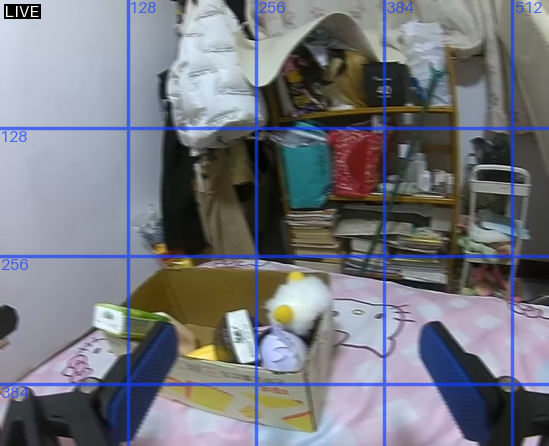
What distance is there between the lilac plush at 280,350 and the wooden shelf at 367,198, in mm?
880 mm

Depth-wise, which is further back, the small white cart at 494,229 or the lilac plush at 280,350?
the small white cart

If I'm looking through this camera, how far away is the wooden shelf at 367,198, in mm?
1008 mm

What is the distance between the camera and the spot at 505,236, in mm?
680 mm

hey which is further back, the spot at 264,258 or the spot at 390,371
the spot at 264,258

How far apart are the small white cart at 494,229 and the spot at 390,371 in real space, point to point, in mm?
716 mm

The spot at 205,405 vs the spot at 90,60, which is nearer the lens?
the spot at 205,405

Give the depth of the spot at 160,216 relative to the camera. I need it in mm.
1224 mm

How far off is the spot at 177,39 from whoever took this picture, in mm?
1273 mm

